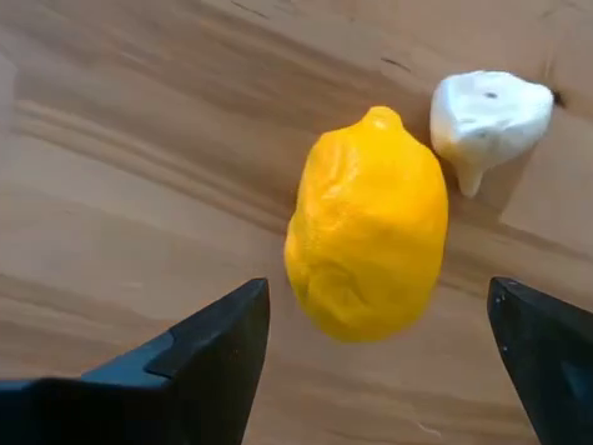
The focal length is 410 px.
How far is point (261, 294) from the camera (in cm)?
9.4
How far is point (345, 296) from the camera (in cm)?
10.8
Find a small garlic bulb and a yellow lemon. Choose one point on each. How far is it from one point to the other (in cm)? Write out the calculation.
Small garlic bulb: at (488, 118), depth ≈ 11.5 cm
Yellow lemon: at (367, 240), depth ≈ 10.2 cm
Difference across the image ≈ 4.9 cm
Depth difference = 11.5 − 10.2 = 1.3 cm
Distance = √(difference across the image² + depth difference²) = √(4.9² + 1.3²) = 5.1 cm
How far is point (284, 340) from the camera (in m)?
0.160
